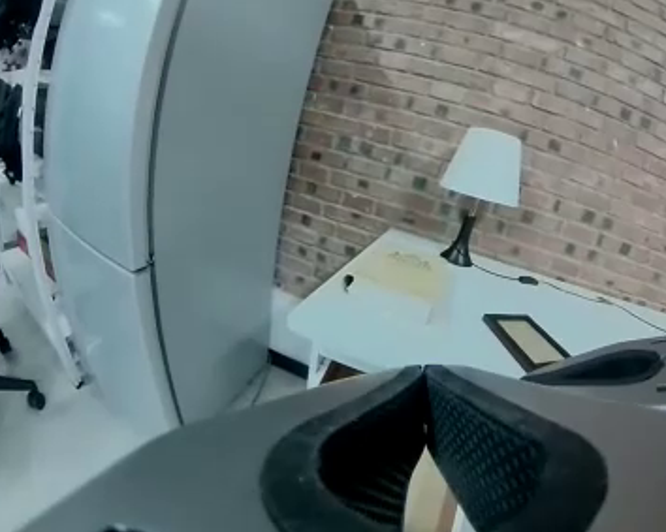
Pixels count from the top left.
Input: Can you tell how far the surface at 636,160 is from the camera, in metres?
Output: ~0.510 metres
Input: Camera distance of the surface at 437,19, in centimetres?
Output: ~63.8 centimetres
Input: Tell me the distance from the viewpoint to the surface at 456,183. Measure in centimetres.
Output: ~62.3 centimetres
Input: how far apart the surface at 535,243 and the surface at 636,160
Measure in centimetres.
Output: ~44.7 centimetres
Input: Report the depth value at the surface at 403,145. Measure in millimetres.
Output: ~821 millimetres
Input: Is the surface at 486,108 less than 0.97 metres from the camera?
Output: yes
